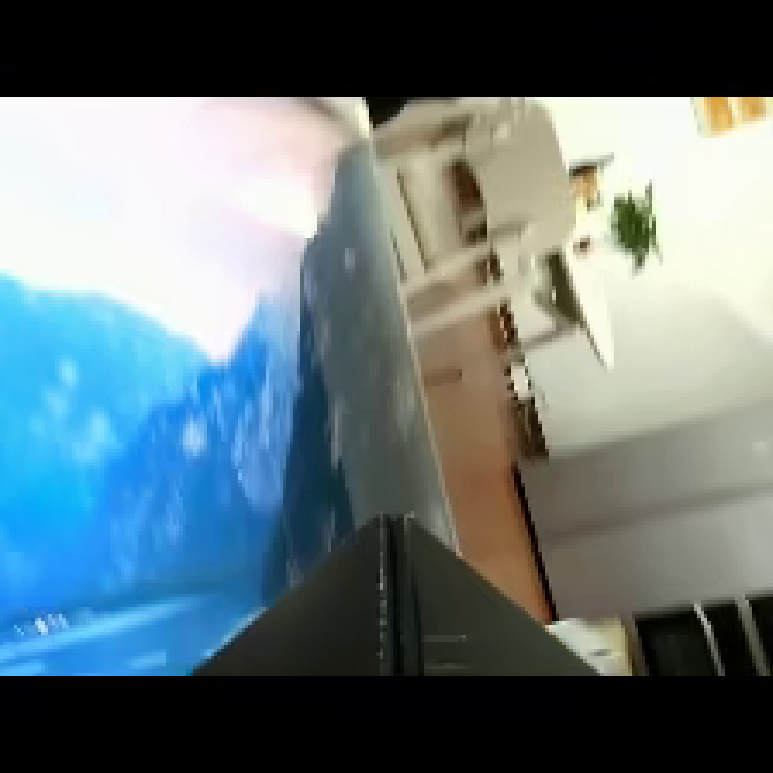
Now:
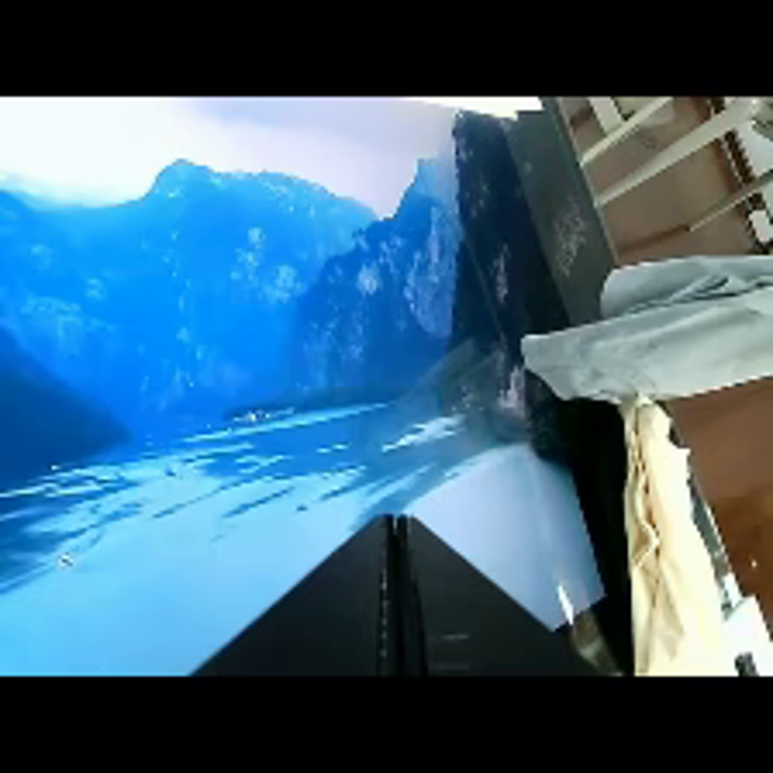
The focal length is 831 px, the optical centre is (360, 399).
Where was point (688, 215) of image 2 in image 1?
[465, 365]
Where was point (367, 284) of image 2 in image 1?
[192, 442]
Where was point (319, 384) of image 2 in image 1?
[126, 575]
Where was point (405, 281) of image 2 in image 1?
[234, 440]
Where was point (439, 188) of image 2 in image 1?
[278, 329]
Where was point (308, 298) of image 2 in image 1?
[125, 457]
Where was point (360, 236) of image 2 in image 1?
[190, 381]
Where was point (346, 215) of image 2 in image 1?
[176, 355]
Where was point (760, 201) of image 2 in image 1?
[522, 364]
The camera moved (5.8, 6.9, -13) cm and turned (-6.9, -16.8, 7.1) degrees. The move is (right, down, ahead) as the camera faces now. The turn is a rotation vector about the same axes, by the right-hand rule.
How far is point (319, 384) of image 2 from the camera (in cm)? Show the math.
Same point in image 1: (126, 575)
Lens distortion: small
Corrected for the turn = (126, 575) rotated by (6.9, 16.8, -7.1) degrees = (393, 479)
Shift in y = 479 − 384 = 95 px
Pixels from centre = 479 − 399 = 80 px
Depth = (focal length × move down − pixels from centre × move ahead) ÷ shift = (831 × 6.9 − 80 × (-13)) ÷ 95 = (5733.9 − (-1040)) ÷ 95 = 6773.9 ÷ 95 = 71.3 cm
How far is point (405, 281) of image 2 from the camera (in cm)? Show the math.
Same point in image 1: (234, 440)
Lens distortion: small
Corrected for the turn = (234, 440) rotated by (6.9, 16.8, -7.1) degrees = (479, 339)
Shift in x = 479 − 405 = 74 px
Pixels from centre = 479 − 360 = 119 px
Depth = (focal length × move right − pixels from centre × move ahead) ÷ shift = (831 × 5.8 − 119 × (-13)) ÷ 74 = (4819.8 − (-1547)) ÷ 74 = 6366.8 ÷ 74 = 86.0 cm
